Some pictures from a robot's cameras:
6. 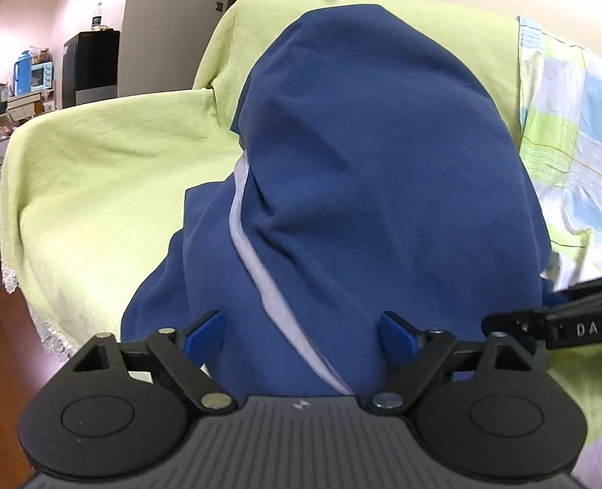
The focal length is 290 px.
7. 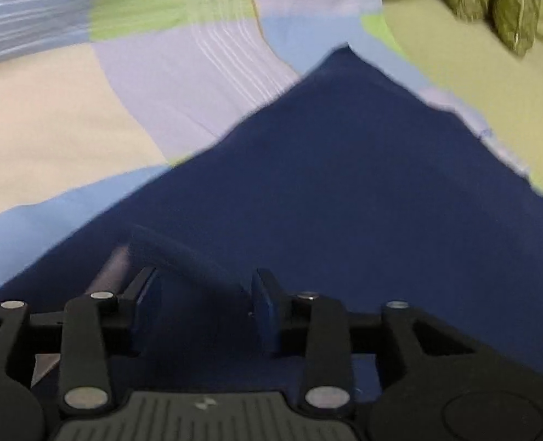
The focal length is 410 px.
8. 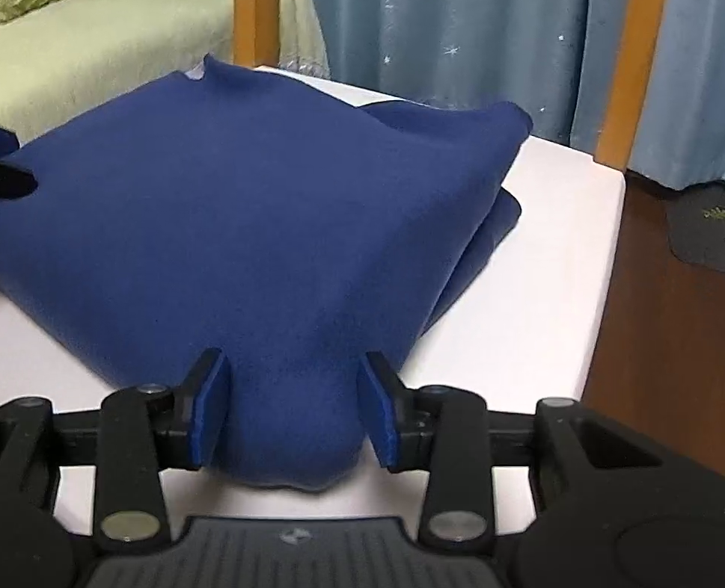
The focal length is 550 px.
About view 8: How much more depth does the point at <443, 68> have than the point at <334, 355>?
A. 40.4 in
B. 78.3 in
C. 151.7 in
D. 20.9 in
A
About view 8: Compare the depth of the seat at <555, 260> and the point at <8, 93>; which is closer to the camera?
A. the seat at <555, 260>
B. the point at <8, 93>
A
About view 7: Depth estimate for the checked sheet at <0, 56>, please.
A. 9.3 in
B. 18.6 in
A
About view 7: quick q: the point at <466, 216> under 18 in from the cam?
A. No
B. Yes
B
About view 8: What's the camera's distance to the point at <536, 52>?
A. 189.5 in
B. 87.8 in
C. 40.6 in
C
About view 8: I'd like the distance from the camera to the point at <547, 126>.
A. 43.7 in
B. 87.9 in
A
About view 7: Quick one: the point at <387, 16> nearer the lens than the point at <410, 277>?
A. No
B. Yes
A
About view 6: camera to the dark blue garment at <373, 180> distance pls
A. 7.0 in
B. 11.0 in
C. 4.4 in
A
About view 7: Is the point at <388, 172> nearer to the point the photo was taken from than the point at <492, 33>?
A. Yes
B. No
A
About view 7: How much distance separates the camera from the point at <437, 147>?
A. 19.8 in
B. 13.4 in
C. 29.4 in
B
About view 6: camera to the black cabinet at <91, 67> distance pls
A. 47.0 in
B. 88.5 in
A
